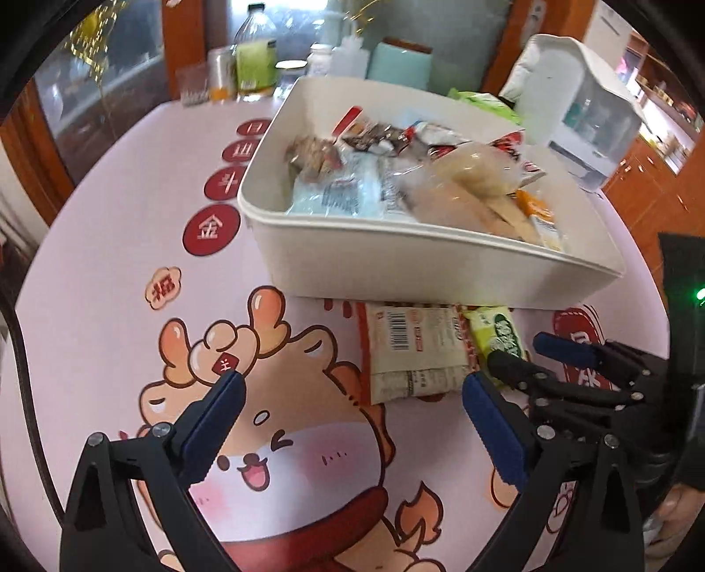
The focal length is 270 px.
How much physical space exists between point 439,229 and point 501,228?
0.292 feet

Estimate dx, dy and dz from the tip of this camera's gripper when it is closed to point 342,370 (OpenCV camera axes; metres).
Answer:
(-0.005, 0.012, 0.042)

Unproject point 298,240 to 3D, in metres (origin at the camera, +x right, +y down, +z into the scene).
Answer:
(-0.026, -0.028, 0.130)

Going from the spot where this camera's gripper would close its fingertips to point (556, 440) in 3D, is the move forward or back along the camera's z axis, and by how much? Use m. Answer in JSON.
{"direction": "back", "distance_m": 0.075}

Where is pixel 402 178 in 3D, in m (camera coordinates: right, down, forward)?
(0.043, -0.098, 0.205)

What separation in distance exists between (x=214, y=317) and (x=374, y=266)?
0.12 meters

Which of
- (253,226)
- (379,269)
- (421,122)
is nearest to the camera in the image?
(253,226)

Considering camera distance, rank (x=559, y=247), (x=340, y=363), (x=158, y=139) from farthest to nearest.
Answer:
(x=158, y=139), (x=559, y=247), (x=340, y=363)

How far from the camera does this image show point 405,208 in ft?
0.63

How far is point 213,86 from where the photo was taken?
327 millimetres

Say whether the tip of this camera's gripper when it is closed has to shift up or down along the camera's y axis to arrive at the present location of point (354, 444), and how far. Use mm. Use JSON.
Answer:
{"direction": "down", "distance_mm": 56}

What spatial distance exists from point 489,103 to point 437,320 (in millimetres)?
463

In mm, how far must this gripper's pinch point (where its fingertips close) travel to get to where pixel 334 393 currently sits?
44

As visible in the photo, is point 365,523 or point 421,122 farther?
point 421,122

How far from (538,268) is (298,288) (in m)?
0.16

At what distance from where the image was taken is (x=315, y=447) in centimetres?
14.7

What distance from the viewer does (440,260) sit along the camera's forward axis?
146 mm

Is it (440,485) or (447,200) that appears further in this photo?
(447,200)

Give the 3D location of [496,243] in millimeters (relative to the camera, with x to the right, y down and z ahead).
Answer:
(78, -29, 128)

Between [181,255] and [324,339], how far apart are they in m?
0.14

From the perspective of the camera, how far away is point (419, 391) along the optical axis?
0.16 metres

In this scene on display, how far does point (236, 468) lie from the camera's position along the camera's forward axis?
5.19 inches

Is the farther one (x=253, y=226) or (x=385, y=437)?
(x=385, y=437)

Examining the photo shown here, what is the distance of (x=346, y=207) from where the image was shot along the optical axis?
19.0cm

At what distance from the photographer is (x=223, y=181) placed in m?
0.25

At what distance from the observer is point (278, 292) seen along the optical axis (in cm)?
19.4

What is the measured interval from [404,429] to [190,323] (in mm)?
166
